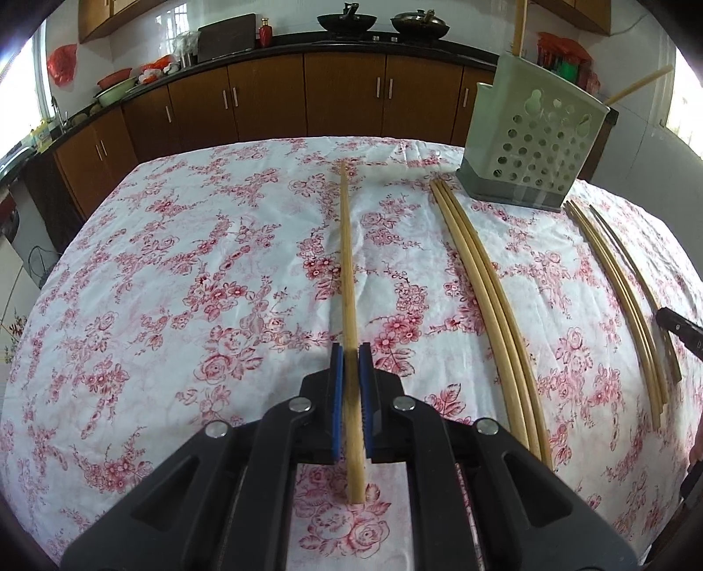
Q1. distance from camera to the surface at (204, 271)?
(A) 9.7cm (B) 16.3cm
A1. (B) 16.3cm

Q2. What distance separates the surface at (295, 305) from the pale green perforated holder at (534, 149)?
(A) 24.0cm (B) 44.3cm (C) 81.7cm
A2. (A) 24.0cm

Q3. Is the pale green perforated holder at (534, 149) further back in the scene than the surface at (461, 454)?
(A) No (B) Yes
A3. (B) Yes

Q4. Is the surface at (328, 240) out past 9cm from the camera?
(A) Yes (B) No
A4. (A) Yes

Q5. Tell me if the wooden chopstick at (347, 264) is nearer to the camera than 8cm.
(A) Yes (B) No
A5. (B) No

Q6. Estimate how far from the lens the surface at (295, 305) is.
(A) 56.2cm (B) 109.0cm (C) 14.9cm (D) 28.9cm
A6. (C) 14.9cm

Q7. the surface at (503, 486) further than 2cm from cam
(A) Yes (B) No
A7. (A) Yes

